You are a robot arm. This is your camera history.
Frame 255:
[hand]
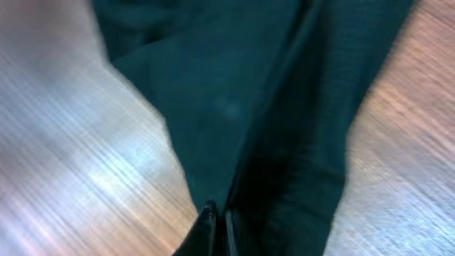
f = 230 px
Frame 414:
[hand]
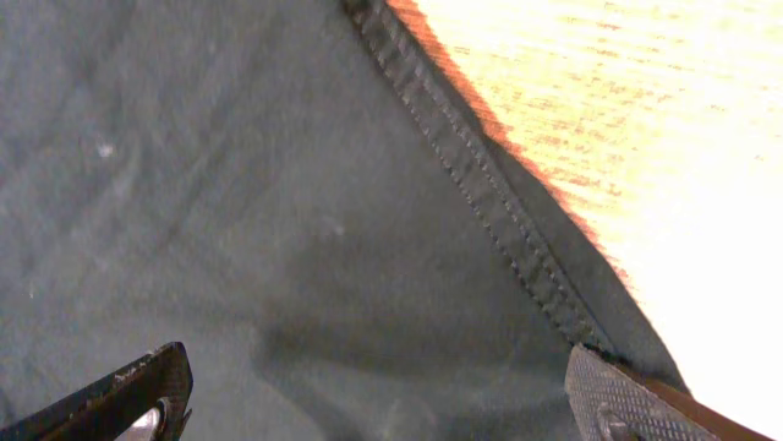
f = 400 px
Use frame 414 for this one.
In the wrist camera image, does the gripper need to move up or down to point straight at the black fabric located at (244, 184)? up
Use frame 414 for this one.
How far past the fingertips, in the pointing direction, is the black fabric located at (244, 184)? 3.5cm
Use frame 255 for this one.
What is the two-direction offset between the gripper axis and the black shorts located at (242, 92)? 1.0cm right; 3.3cm up
